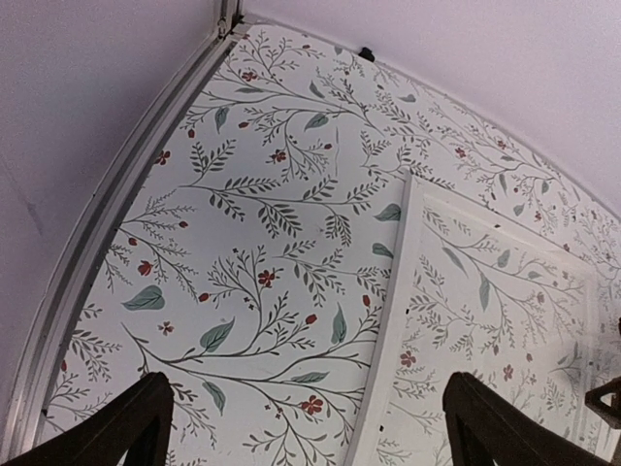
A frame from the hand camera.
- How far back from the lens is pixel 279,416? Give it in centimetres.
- 22.1 centimetres.
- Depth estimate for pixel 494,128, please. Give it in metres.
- 0.403 metres.
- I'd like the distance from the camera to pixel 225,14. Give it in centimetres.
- 37.1 centimetres.
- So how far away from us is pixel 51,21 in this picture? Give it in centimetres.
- 14.0 centimetres.
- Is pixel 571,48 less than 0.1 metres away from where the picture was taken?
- No.
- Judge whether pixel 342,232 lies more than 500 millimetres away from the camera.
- No.
